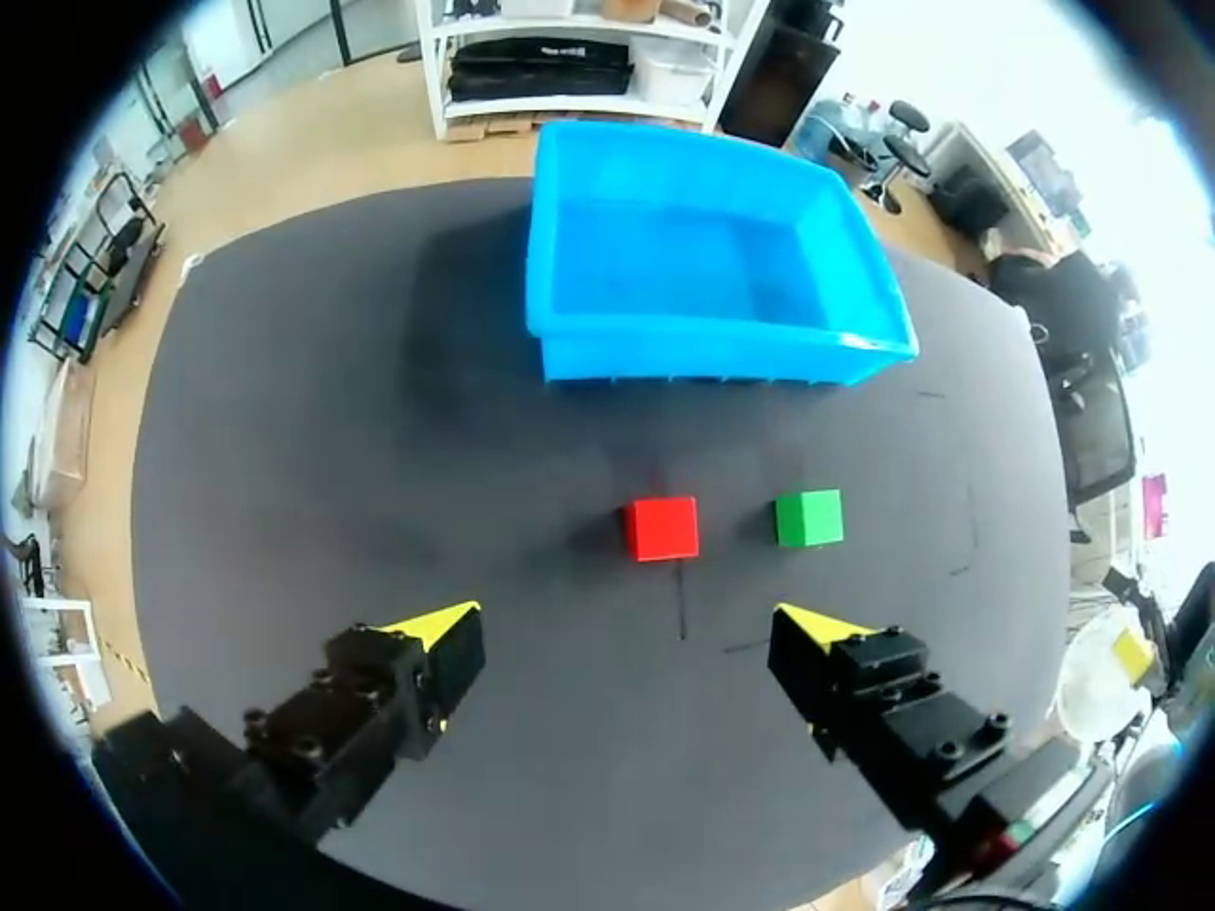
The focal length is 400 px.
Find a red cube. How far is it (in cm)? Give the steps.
Position in the image: (659, 528)
Edges: (659, 497), (662, 560)
Size in the image = sqrt((662 - 659)^2 + (560 - 497)^2) = 63 px
Physical size ≈ 3.0 cm
Distance from the camera = focal length * physical size / size in the image = 400 * 3.0 / 63 = 19.0 cm
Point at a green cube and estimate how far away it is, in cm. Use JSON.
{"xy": [807, 519], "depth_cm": 20.1}
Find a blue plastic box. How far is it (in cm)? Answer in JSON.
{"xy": [703, 355], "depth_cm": 20.1}
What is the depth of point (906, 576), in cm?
24.0
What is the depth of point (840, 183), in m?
0.216
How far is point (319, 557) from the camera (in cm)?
17.9
